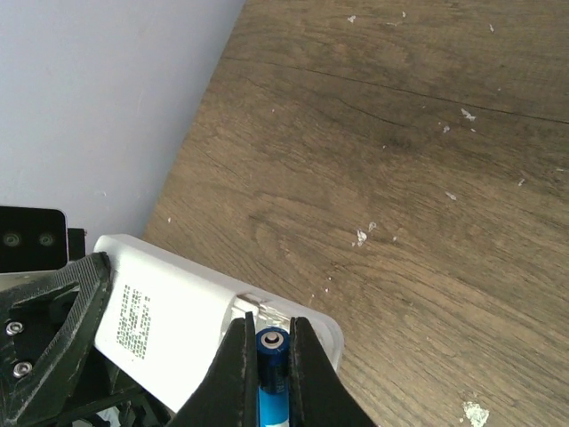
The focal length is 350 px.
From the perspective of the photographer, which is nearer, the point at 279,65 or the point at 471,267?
the point at 471,267

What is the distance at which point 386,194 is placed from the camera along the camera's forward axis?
323 millimetres

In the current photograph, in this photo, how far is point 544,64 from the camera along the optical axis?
264 millimetres

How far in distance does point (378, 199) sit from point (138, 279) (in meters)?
0.242

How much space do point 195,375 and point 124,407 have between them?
0.462 metres

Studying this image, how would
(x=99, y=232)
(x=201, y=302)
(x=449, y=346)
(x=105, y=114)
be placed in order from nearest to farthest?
(x=201, y=302) → (x=449, y=346) → (x=105, y=114) → (x=99, y=232)

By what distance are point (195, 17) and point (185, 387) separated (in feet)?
1.834

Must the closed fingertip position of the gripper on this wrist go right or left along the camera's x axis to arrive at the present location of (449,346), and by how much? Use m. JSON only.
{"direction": "right", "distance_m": 0.128}

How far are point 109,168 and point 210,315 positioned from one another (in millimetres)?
515

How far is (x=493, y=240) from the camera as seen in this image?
26.3cm

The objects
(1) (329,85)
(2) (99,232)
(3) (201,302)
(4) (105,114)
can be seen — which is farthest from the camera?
(2) (99,232)

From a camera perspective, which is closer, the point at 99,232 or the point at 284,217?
the point at 284,217

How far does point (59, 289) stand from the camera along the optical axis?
159 millimetres

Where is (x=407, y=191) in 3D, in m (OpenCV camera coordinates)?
(0.112, -0.020, 0.311)

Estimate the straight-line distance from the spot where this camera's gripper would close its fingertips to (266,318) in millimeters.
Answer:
17

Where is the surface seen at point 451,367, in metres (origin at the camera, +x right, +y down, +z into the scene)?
(0.129, 0.119, 0.264)

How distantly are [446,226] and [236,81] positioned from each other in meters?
0.353

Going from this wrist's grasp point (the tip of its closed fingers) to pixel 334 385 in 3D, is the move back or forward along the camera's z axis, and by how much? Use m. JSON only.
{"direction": "back", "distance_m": 0.035}

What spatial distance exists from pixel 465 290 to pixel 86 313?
0.843ft

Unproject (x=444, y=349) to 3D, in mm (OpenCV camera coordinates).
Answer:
(127, 106, 269)

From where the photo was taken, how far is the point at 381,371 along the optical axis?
29.5cm

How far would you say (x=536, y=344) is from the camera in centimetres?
23.5

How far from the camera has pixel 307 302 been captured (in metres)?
0.353

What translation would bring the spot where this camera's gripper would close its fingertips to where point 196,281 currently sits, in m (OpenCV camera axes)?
(-0.032, -0.010, 0.030)

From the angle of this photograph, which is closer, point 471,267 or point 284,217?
point 471,267

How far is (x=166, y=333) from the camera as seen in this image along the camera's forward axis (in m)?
0.127

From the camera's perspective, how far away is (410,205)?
0.308m
